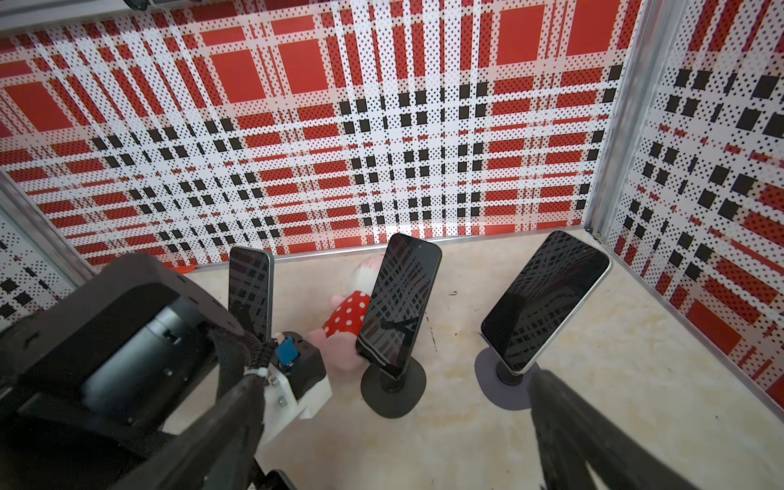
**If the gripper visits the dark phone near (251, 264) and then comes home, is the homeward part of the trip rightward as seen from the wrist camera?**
yes

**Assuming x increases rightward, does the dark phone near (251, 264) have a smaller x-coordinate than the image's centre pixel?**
yes

